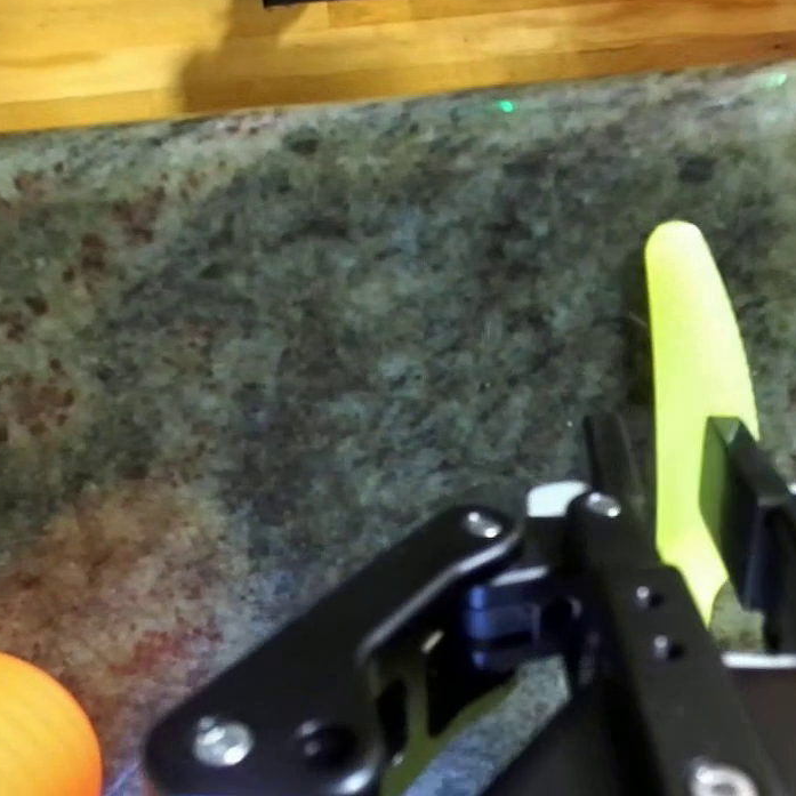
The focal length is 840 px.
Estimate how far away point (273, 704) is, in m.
0.087
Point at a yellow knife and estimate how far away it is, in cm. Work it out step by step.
Location: (698, 361)
Edges: (653, 424), (757, 419)
Apparent size = sqrt((757 - 653)^2 + (424 - 419)^2) = 104 px
Actual size: about 2.1 cm
Depth = focal length * actual size / apparent size = 840 * 2.1 / 104 = 17.0 cm
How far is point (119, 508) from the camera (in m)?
0.183
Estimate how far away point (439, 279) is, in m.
0.173
